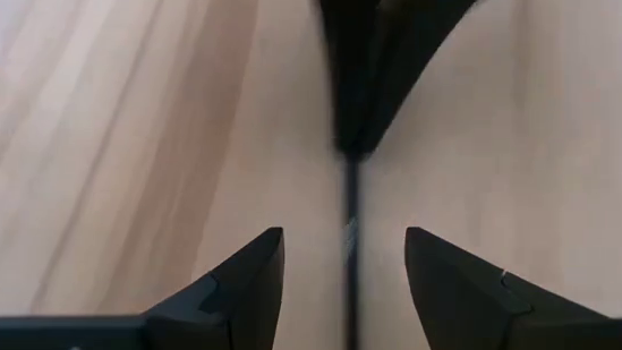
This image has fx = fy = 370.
(1) How far away does the spot at <81, 126> sit from the point where this was shot? A rough figure will do.
Solution: The spot at <81, 126> sits about 149 mm away.
(2) Not the pixel distance, the real one: how far is the spot at <378, 82> from the spot at <295, 188>? A rough figure will do.
Solution: It's about 48 mm.
(3) Find the depth of the spot at <616, 324>. A rough figure will do.
Solution: It's roughly 40 mm from the lens.
(4) Distance from the spot at <81, 126> to the spot at <616, 324>? A rough figure will do.
Solution: 171 mm or so.
(5) Straight-line distance, the spot at <399, 256> to the spot at <539, 66>? A rough figure will do.
Solution: I'd say 102 mm.
(6) Ranking the spot at <399, 256> and the spot at <539, 66> by distance from the camera, which comes out farther?
Solution: The spot at <539, 66> is deeper.
(7) what is distance of the spot at <378, 82> to the camera
A rough figure will do.
Solution: Its depth is about 119 mm.
